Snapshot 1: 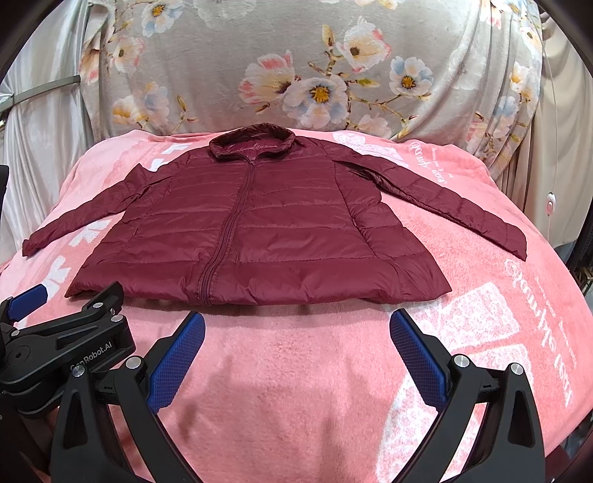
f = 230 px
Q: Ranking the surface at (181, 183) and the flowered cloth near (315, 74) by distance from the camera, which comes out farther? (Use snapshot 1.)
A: The more distant is the flowered cloth near (315, 74).
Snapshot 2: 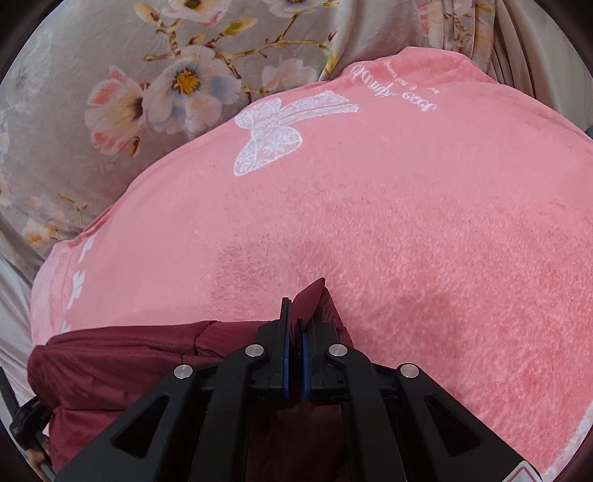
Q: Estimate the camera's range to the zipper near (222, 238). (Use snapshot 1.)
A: Roughly 27.0 centimeters from the viewpoint.
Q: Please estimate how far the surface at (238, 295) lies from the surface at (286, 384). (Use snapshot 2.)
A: About 11.2 centimeters apart.
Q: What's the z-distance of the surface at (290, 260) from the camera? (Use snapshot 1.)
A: About 24.1 centimeters.
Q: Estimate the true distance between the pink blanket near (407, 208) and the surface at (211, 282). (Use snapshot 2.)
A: Roughly 17.3 centimeters in a straight line.
